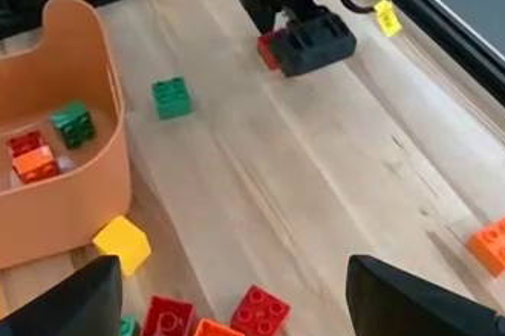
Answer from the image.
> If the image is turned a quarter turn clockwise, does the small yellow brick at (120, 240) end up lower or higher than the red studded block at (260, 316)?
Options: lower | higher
higher
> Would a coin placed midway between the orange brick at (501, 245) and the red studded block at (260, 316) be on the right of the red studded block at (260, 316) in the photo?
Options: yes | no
yes
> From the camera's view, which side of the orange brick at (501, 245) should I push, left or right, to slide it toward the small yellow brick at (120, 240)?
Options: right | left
right
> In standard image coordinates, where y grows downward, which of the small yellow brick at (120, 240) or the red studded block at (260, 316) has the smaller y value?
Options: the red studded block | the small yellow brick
the small yellow brick
